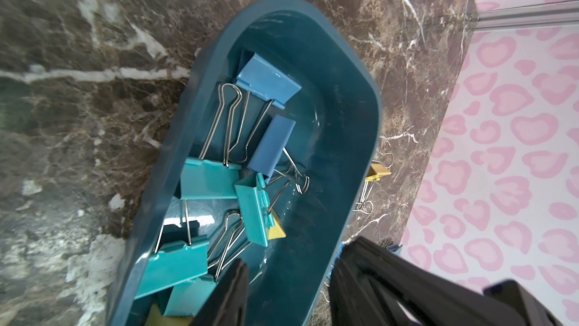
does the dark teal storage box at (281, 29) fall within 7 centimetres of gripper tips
Nope.
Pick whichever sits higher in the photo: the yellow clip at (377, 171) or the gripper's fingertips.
The yellow clip at (377, 171).
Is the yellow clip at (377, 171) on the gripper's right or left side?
Right.
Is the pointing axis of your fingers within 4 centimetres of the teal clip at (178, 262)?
Nope.
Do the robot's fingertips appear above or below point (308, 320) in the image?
Above.
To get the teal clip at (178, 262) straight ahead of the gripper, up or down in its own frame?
Down.
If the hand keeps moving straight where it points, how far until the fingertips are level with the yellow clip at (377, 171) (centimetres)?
21.1 centimetres.
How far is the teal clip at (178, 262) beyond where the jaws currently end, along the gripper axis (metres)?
0.040 metres.
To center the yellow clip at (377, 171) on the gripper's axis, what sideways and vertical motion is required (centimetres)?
13.4 centimetres right, then 8.7 centimetres down.
